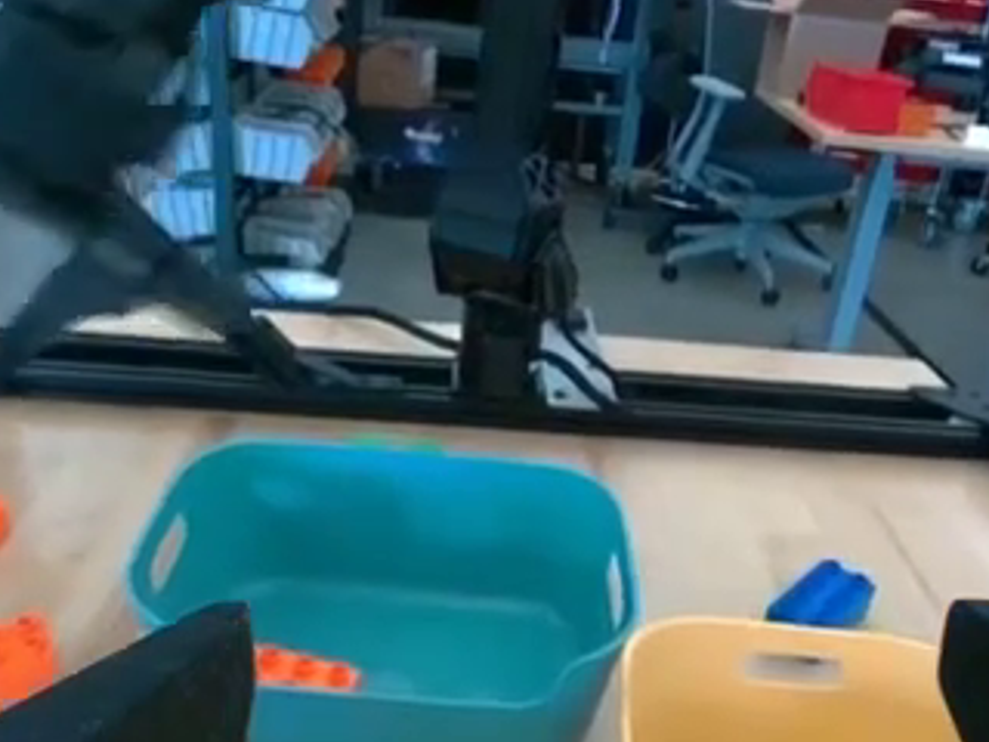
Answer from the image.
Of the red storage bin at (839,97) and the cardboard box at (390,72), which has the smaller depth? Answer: Should be the red storage bin.
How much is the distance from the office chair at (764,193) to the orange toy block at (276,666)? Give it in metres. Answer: Straight line: 3.420 meters.
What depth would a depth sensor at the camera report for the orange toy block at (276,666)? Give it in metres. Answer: It's roughly 0.417 meters from the lens.
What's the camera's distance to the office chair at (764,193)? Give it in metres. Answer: It's about 3.510 meters away.
